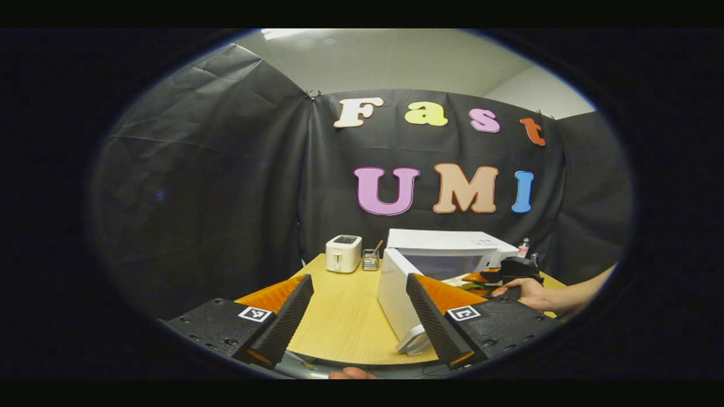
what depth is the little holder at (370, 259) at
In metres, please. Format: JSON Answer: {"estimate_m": 0.828}
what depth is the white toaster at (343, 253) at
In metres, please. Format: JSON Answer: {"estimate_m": 0.682}
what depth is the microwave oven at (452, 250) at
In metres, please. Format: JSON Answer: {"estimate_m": 0.503}
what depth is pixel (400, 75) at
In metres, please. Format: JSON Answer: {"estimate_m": 1.055}
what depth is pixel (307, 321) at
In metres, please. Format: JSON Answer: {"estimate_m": 0.390}
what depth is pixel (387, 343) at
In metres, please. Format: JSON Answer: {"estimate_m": 0.316}
